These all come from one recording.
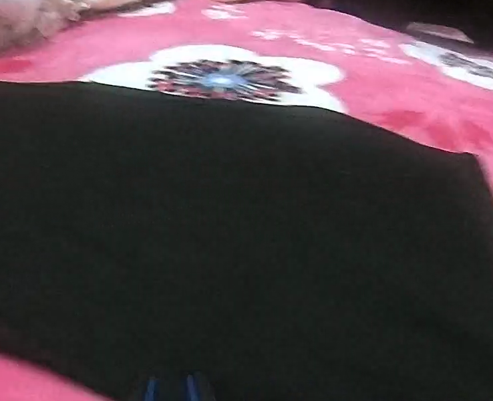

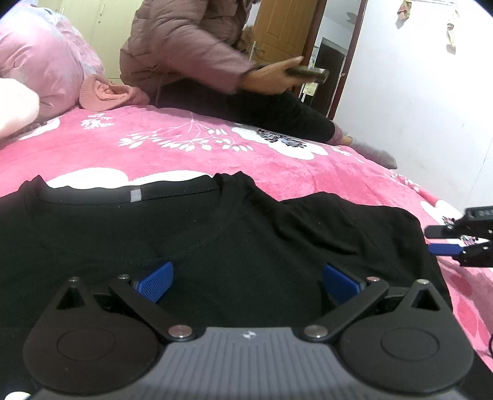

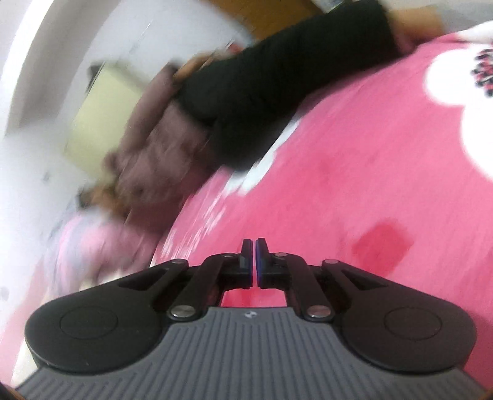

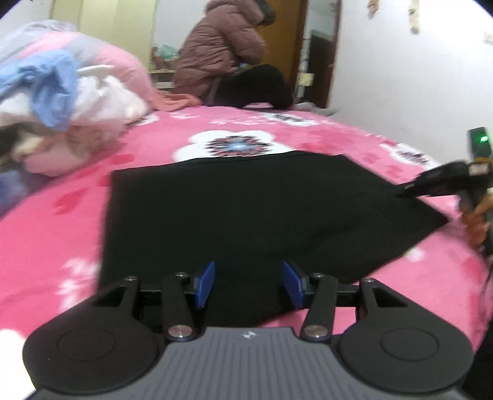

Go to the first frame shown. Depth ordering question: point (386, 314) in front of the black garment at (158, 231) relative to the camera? Yes.
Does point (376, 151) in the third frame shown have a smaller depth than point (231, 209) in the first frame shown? Yes.
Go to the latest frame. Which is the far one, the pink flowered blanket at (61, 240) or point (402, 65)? Point (402, 65).
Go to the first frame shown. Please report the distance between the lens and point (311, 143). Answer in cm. Approx. 33.6 centimetres.
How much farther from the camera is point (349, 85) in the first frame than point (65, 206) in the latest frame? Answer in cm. 26.6 centimetres.
